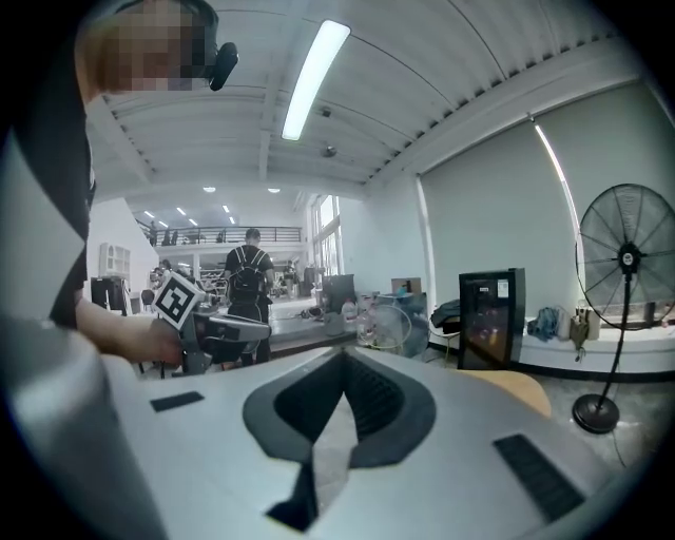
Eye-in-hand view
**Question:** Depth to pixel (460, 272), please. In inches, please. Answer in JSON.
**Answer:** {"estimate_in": 69.8}

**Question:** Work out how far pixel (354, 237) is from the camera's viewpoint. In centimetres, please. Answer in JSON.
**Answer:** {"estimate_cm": 372.1}

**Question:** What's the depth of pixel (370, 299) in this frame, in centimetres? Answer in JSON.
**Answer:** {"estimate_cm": 263.2}

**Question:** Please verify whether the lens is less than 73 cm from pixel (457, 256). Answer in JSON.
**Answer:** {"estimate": false}

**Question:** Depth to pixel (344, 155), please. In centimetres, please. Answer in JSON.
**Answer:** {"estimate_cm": 217.8}

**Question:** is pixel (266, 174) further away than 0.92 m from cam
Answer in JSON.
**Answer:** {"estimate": true}

